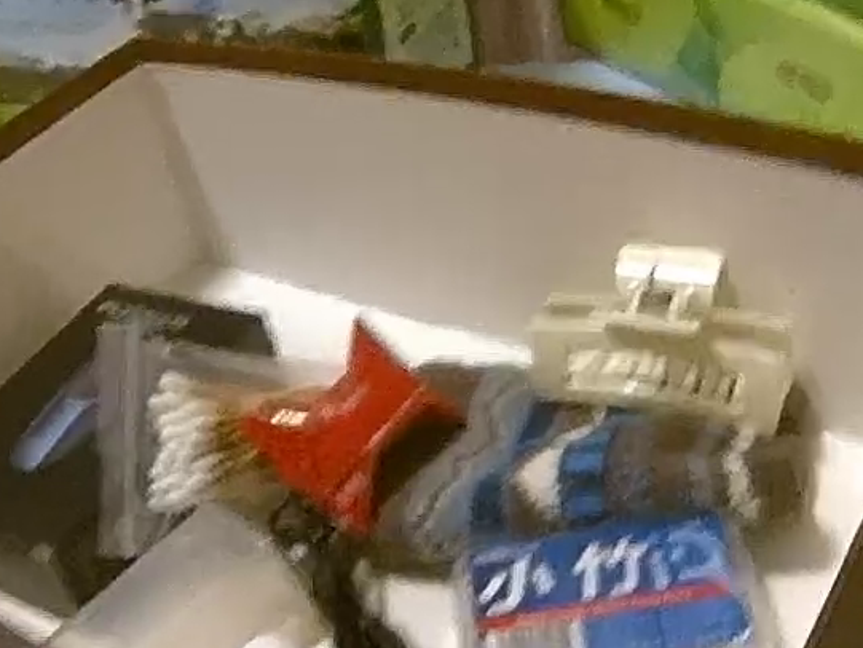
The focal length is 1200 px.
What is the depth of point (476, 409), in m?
0.41
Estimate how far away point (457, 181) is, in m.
0.42
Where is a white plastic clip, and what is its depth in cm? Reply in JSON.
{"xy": [659, 340], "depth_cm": 37.3}
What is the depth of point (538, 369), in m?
0.40
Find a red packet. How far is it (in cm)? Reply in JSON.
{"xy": [323, 447], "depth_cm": 36.8}
